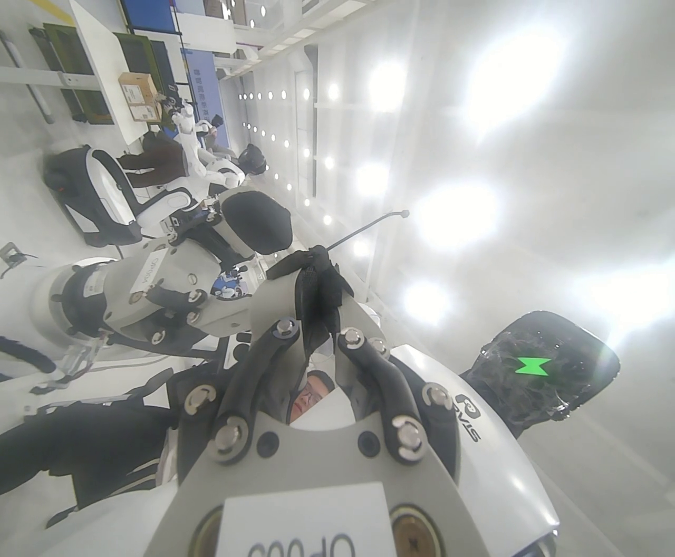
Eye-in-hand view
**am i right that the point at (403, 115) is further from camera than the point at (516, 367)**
Yes.

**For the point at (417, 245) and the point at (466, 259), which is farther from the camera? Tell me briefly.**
The point at (417, 245) sits farther back.

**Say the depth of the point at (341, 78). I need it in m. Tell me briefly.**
Looks like 5.66 m.

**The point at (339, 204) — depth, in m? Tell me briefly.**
Roughly 6.67 m.

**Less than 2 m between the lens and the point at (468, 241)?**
No.

